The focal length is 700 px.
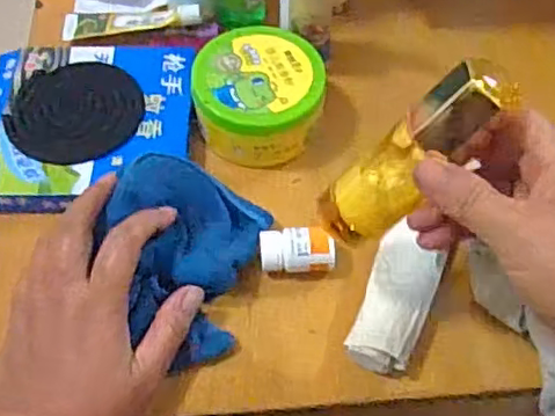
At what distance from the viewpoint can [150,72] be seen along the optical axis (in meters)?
0.533

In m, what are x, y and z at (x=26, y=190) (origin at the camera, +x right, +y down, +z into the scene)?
(-0.171, -0.013, 0.478)

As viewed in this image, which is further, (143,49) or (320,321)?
(143,49)

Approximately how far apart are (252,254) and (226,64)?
0.452 ft

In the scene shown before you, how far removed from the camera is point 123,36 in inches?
22.05

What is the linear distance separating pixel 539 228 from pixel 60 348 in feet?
0.850

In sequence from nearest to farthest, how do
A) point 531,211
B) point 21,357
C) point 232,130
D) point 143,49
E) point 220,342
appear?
1. point 531,211
2. point 21,357
3. point 220,342
4. point 232,130
5. point 143,49

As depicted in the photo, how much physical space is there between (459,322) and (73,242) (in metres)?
0.247

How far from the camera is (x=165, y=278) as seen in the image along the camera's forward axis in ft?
1.472

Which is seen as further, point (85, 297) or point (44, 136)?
point (44, 136)

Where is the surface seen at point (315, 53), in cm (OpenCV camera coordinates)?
(2.8, -11.4, 50.5)

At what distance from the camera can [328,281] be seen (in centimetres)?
47.2

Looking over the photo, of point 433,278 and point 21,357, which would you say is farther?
point 433,278

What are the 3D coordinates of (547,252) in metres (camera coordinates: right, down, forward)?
(0.117, 0.019, 0.305)

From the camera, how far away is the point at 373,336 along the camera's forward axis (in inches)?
16.48

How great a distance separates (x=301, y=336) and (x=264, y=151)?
0.133 meters

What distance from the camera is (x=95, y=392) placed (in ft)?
1.277

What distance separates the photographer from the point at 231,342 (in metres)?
0.445

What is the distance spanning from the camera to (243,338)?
0.452m

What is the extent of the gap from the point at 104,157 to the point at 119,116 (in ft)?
0.119

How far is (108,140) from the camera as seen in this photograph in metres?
0.502

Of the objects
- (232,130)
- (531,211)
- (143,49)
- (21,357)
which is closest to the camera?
(531,211)

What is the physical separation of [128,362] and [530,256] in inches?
8.91
